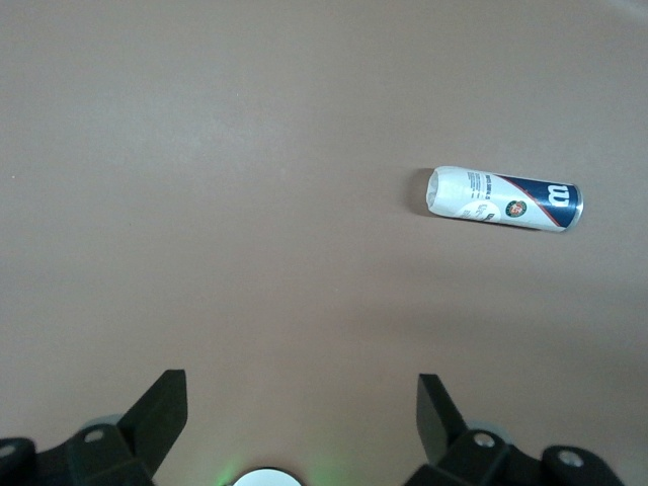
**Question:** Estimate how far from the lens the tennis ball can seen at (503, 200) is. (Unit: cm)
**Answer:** 56.8 centimeters

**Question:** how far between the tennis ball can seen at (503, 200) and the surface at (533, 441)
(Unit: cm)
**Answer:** 45.4 centimeters

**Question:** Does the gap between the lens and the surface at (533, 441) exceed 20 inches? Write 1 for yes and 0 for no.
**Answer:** 1

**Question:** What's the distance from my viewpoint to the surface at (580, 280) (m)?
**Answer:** 0.661 meters

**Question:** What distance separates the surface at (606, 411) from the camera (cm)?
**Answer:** 69.5 centimeters

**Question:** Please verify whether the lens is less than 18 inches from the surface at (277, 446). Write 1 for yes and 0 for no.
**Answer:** 0

